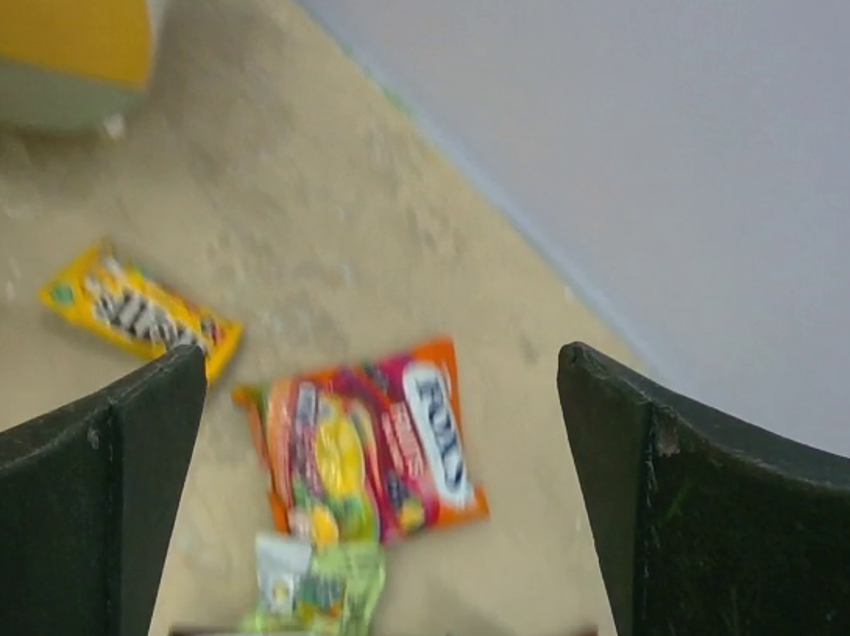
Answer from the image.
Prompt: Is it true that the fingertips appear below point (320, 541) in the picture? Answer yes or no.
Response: No.

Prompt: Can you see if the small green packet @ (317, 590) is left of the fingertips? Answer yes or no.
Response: Yes.

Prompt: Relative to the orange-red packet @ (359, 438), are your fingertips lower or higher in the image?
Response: Higher.

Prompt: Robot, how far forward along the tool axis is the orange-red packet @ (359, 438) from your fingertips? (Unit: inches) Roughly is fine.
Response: 4 in.

